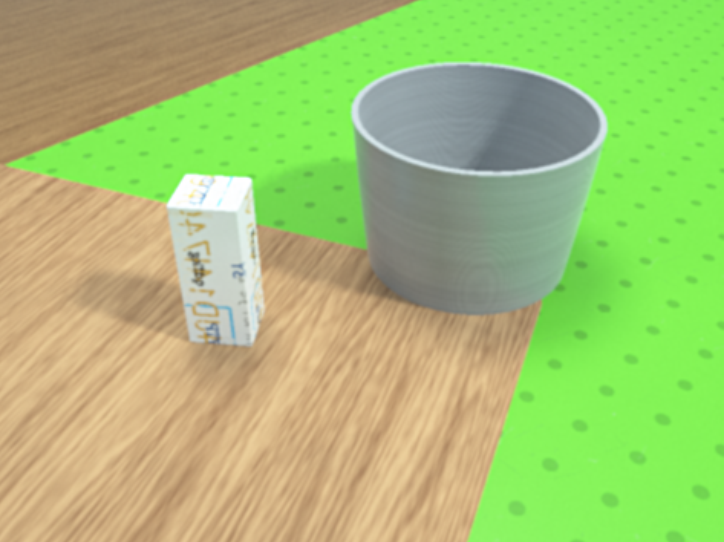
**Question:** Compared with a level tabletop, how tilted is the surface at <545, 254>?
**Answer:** 84 degrees.

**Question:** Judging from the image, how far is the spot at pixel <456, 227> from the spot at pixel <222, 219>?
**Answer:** 10 cm.

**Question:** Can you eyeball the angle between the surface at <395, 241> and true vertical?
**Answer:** 6 degrees.

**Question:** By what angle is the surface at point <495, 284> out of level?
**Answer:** 84 degrees.

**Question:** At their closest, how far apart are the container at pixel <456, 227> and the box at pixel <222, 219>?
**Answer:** 5 cm.

